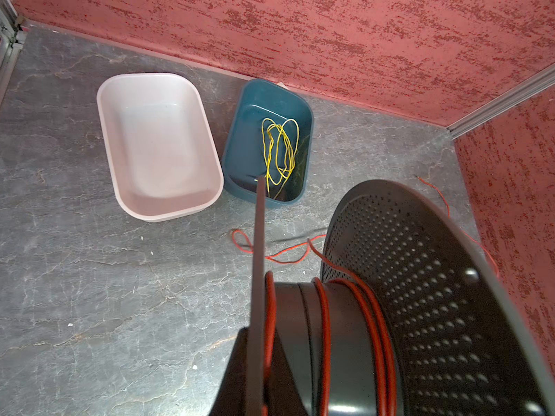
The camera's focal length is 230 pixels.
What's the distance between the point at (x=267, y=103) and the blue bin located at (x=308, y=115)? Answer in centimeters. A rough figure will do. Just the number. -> 10
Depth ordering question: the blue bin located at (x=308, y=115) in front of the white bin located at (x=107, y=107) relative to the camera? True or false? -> false
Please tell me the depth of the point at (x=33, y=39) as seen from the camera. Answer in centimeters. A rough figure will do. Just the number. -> 39
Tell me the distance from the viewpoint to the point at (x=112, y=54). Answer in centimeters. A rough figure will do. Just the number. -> 44
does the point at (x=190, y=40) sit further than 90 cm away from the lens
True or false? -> false
